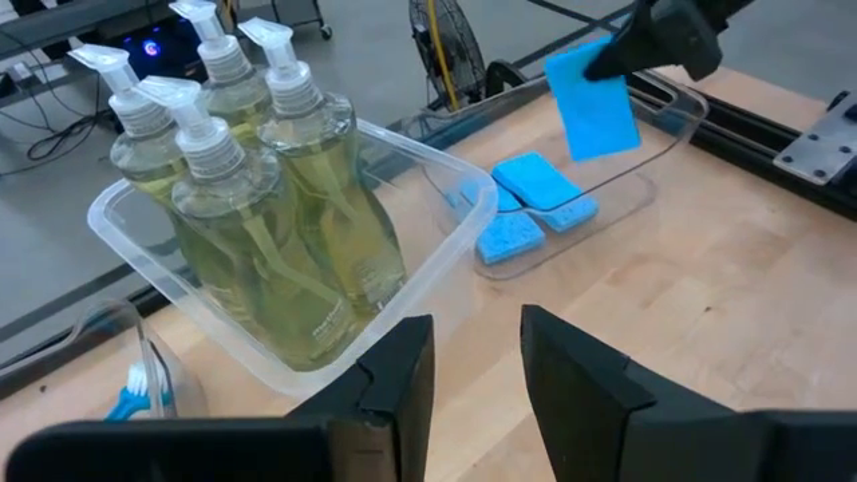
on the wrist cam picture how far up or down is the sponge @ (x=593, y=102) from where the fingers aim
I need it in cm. Up: 4.4 cm
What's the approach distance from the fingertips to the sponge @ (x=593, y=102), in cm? 30.8 cm
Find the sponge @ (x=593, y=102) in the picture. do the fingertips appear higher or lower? Lower
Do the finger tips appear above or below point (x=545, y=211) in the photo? Below
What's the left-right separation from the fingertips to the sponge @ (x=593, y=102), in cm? Right: 13.3 cm
